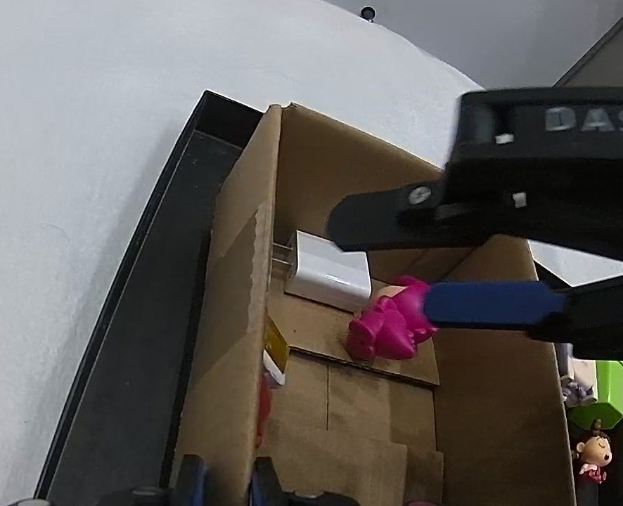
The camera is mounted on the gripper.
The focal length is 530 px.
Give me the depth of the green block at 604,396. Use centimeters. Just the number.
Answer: 34.6
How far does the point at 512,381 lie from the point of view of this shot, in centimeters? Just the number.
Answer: 24.3
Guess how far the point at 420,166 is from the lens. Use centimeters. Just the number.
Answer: 25.7
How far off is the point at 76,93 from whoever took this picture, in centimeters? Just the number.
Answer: 30.6
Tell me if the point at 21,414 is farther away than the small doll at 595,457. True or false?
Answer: False.
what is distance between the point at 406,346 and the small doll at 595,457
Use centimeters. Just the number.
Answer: 20.7
